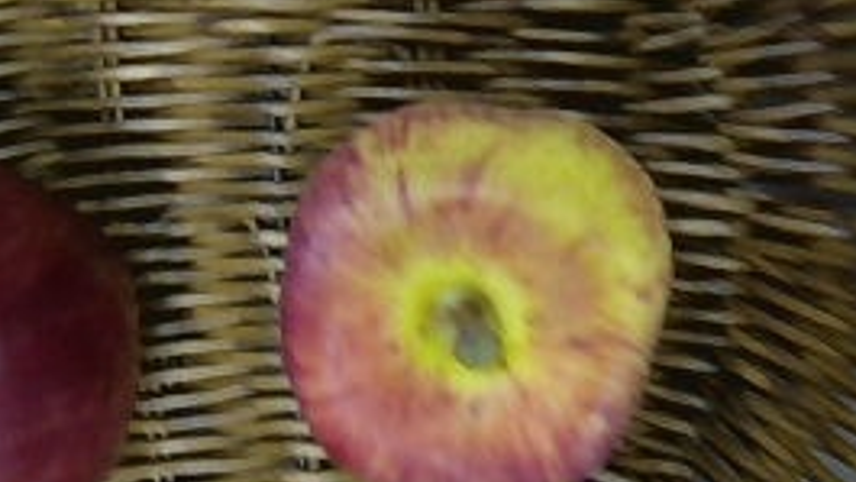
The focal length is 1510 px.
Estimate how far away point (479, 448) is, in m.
0.244
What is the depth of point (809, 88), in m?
0.276
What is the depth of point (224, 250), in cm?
30.8
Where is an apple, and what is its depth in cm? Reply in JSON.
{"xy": [479, 250], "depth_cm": 23.9}
